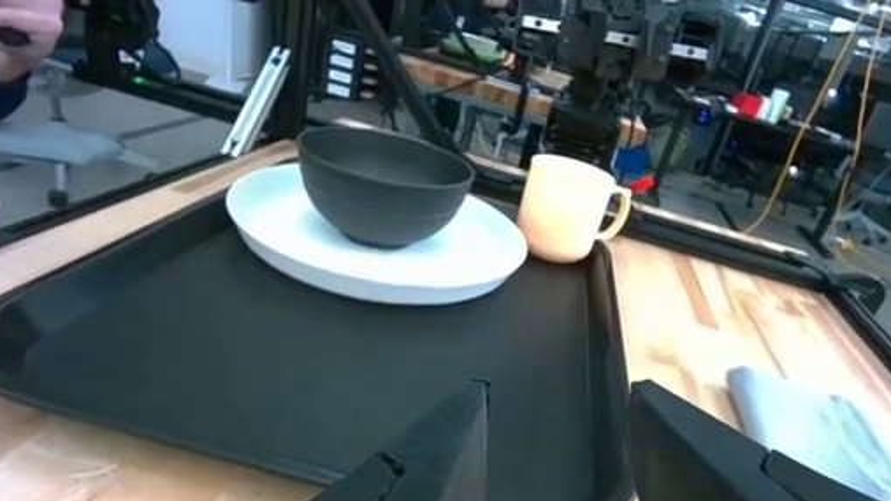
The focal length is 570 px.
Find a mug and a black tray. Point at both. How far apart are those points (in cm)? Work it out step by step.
Mug: at (572, 187), depth ≈ 53.9 cm
Black tray: at (164, 341), depth ≈ 32.9 cm
Difference in the image plane ≈ 29.0 cm
Depth difference = 53.9 - 32.9 = 21.0 cm
Distance = sqrt(difference in the image plane^2 + depth difference^2) = sqrt(29.0^2 + 21.0^2) = 35.8 cm
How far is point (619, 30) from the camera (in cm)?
51.2
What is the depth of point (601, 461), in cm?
33.0
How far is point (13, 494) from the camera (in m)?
0.230
